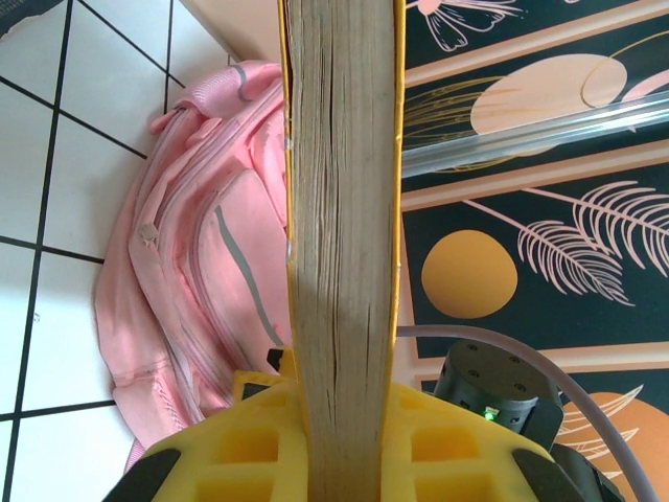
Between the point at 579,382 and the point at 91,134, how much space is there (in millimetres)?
798

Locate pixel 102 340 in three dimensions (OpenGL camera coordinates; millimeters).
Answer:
(-161, -61, -288)

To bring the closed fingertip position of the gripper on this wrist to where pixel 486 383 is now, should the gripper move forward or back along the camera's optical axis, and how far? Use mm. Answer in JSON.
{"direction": "forward", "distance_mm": 149}

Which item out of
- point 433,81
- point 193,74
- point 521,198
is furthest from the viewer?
point 521,198

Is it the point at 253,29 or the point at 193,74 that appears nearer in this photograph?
the point at 193,74

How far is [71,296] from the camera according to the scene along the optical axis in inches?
10.85

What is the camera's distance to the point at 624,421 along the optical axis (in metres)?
0.68

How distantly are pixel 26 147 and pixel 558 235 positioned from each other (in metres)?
0.81

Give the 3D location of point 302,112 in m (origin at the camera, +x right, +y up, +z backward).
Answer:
(-0.004, 0.020, -0.060)

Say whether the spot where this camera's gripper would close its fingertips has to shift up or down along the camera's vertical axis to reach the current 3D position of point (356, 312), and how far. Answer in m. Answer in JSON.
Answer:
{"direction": "up", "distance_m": 0.025}

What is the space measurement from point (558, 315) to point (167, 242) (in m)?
0.71

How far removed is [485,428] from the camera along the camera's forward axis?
0.07 meters

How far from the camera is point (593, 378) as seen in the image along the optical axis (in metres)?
0.71

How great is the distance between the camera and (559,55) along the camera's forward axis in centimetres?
62.0

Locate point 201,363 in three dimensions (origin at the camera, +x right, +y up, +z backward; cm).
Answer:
(-10.3, -8.6, -32.3)

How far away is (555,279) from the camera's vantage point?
0.76 m

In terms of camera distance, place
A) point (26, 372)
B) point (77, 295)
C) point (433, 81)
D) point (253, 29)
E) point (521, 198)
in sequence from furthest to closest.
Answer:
point (521, 198) > point (433, 81) > point (253, 29) > point (77, 295) > point (26, 372)

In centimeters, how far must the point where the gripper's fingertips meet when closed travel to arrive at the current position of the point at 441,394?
18.3

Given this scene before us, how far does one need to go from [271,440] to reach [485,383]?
0.20 metres

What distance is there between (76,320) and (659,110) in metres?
0.93

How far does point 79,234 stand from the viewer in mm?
288

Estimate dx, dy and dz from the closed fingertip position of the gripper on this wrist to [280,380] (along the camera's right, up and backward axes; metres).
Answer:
(-0.041, -0.063, -0.225)

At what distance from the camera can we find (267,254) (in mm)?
401

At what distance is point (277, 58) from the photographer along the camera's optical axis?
0.58 m

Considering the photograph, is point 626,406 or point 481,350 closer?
point 481,350

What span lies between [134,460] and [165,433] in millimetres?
37
